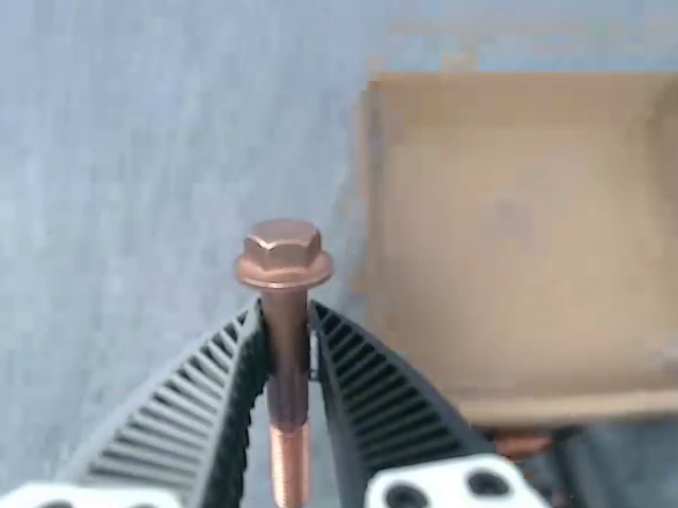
Can you measure the surface at (302,248) to the surface at (184,17) (centimeters)? Answer in JSON.
=> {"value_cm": 25.6}
What's farther from the viewpoint: the surface at (94,90) or the surface at (302,248)? Answer in JSON.
=> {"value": "surface at (94,90)"}
Which of these is closer to the viewer: the surface at (116,456) or the surface at (228,60)? Answer in JSON.
=> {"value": "surface at (116,456)"}
Which is closest to the camera between the surface at (184,17) and the surface at (418,433)? Answer in JSON.
=> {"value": "surface at (418,433)"}
